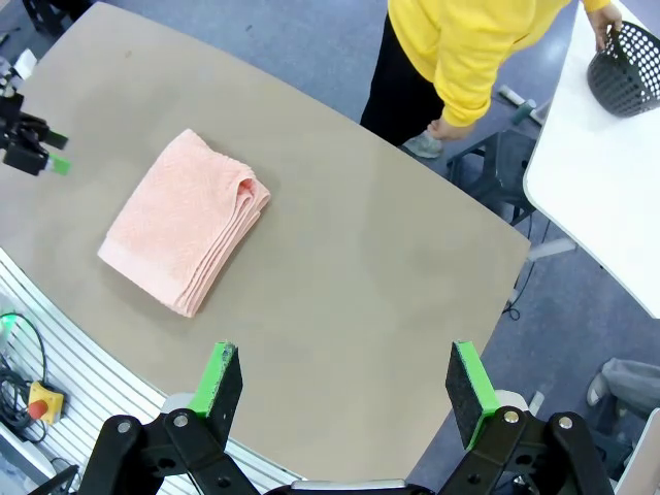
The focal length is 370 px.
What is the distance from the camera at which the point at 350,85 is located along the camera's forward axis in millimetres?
1649

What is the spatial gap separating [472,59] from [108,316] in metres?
0.754

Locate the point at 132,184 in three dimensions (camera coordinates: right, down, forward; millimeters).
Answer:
(-369, -131, 616)

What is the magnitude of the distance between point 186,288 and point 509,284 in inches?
23.05

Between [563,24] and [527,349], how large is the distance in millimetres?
2320

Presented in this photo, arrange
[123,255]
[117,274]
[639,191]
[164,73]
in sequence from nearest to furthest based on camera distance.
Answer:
[123,255]
[117,274]
[164,73]
[639,191]

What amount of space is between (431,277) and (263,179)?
0.346 meters

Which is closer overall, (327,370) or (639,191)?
(327,370)

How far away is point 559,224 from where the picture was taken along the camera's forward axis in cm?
71.2

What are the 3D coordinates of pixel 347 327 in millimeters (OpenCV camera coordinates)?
(26, 122, 622)

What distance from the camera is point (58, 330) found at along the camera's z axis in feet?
2.252

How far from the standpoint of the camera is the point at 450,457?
4.933ft

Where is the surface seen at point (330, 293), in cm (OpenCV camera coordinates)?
(-0.2, 6.5, 62.8)

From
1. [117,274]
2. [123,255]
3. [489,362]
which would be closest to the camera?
[123,255]

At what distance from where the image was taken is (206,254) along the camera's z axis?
0.559m

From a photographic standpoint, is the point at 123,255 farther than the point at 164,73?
No

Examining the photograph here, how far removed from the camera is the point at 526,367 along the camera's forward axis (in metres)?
1.574

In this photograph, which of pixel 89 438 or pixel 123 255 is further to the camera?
pixel 89 438

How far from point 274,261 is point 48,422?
649mm

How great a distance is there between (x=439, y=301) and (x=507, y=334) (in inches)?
45.95

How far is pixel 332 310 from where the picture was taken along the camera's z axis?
0.624 m

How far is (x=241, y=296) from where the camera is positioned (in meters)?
0.611

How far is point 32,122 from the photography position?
41.1 centimetres
